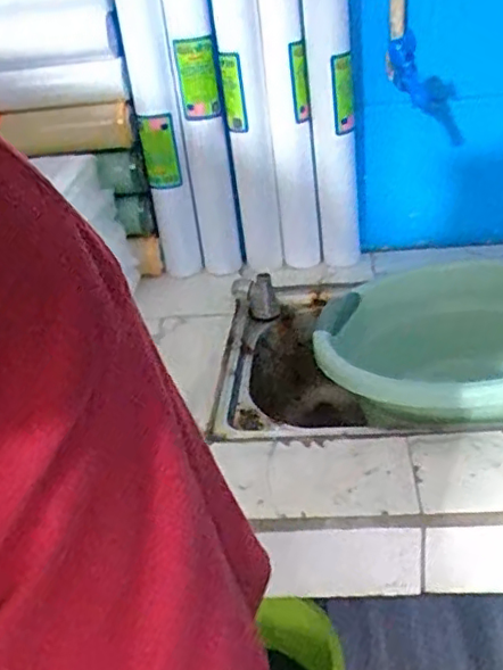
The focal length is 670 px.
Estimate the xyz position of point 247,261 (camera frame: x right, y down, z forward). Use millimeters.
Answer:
(-6, -120, 1089)

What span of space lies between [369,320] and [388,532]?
1.586ft

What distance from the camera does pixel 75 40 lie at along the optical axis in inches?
36.95

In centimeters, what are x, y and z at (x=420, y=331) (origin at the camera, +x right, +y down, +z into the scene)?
(25.5, -0.5, 100.9)

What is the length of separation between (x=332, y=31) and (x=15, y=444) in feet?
2.69

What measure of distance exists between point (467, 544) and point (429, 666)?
82.2cm

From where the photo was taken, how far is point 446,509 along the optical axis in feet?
2.00

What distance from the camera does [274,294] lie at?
96.5 centimetres

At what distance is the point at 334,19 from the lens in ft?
2.80

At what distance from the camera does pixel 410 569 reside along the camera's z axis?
62.1 centimetres

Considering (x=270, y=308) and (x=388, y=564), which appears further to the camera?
(x=270, y=308)

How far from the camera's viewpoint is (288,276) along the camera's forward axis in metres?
1.06

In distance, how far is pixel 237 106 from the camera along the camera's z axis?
0.92 m

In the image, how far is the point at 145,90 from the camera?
944 mm

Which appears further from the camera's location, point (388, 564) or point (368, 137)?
point (368, 137)

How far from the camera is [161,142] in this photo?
38.33 inches

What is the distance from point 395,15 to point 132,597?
0.87 meters

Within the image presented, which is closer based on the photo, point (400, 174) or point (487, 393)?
point (487, 393)

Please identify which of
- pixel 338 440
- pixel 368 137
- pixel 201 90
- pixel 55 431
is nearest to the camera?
pixel 55 431

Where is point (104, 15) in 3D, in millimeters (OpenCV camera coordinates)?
(-195, -425, 893)

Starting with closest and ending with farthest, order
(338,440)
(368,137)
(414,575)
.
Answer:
(414,575) < (338,440) < (368,137)

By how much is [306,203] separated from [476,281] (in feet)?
0.92

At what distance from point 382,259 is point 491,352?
0.688 ft
